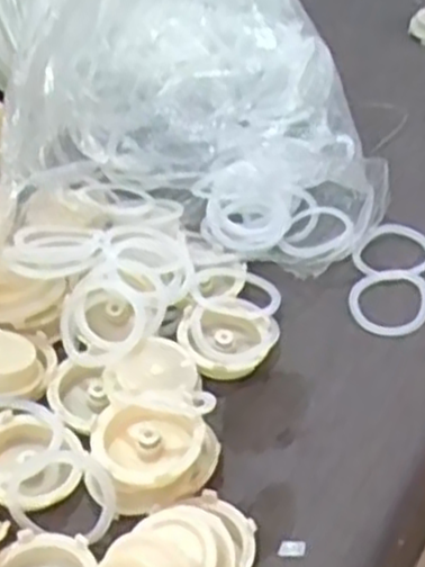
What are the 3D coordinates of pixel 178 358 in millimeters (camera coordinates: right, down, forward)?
(-20, 45, 512)

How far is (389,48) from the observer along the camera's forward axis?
903 mm

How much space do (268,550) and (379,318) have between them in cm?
18.9

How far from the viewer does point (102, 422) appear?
1.517 ft

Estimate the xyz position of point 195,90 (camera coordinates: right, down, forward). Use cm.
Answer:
(-1.4, -16.1, 72.0)

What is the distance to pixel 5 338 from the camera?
52.7 cm

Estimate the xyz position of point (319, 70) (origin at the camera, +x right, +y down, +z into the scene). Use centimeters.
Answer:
(9.0, -17.8, 71.3)

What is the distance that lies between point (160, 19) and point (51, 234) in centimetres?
26.2

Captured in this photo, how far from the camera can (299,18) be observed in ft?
2.459

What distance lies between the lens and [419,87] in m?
0.856

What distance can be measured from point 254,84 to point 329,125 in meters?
0.083

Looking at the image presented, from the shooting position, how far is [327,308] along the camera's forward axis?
583 mm

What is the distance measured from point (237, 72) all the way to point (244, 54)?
0.016 m

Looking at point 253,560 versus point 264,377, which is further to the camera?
point 264,377

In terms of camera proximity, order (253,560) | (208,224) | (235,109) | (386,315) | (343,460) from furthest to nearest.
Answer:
(235,109), (208,224), (386,315), (343,460), (253,560)

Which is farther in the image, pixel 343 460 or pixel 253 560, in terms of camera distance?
pixel 343 460

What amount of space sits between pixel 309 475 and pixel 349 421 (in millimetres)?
51

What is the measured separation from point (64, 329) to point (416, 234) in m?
0.268

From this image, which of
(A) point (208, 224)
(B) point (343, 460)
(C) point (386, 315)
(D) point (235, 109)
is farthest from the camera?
(D) point (235, 109)

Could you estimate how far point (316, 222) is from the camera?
64.9cm

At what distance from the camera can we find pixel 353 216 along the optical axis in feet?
2.086

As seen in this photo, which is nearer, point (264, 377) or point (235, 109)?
point (264, 377)

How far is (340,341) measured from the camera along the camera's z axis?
0.564 metres
